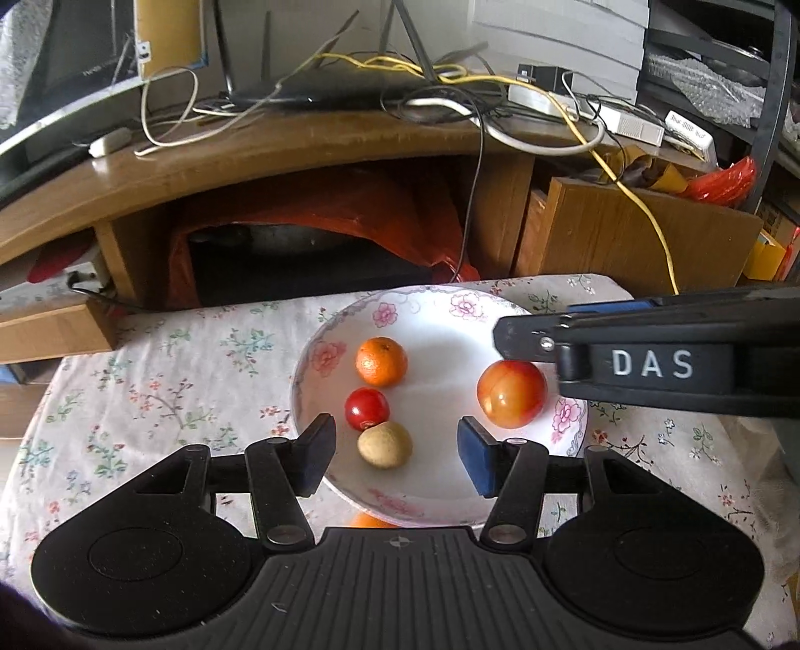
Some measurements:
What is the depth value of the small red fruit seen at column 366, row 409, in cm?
approximately 21.0 cm

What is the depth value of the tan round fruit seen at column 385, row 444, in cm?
approximately 19.3 cm

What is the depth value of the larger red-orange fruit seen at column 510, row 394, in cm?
approximately 20.5 cm

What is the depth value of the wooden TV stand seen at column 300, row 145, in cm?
approximately 24.2 cm

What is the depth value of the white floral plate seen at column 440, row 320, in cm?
approximately 28.0 cm

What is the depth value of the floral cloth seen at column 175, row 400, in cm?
approximately 23.9 cm

